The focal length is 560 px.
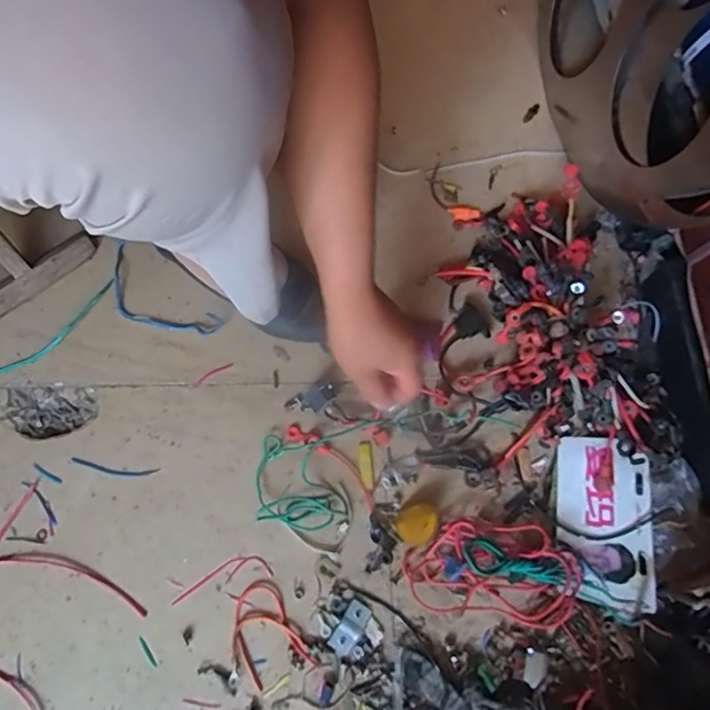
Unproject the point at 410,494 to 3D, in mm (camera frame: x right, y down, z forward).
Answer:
(55, 141, 572)

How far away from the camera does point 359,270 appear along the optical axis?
438mm

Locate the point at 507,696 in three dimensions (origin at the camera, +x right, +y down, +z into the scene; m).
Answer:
(0.134, 0.304, 0.515)

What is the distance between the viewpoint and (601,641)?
21.02 inches

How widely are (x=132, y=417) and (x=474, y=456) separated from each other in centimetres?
35.8

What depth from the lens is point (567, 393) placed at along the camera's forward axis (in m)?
0.57

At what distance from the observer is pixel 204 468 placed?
56.3 cm

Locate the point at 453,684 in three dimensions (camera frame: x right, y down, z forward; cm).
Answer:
(8.6, 29.1, 50.6)

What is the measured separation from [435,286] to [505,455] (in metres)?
0.20

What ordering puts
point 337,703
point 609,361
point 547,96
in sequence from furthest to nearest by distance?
1. point 547,96
2. point 609,361
3. point 337,703

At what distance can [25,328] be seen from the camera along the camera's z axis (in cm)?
58.9

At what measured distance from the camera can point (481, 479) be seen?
0.58 metres

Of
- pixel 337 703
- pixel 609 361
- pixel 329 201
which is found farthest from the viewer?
pixel 609 361

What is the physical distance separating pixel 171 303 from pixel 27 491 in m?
0.24

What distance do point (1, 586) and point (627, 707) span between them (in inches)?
22.93

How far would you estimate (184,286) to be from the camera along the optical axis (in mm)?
629

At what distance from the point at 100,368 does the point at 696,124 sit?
0.65 meters

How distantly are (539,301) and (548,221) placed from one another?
11.6cm

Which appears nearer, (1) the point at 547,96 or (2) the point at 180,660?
(2) the point at 180,660

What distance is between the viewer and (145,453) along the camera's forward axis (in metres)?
0.56

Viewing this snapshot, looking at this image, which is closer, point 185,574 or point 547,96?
point 185,574

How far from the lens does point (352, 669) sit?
0.51m

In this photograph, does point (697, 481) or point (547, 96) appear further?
point (547, 96)
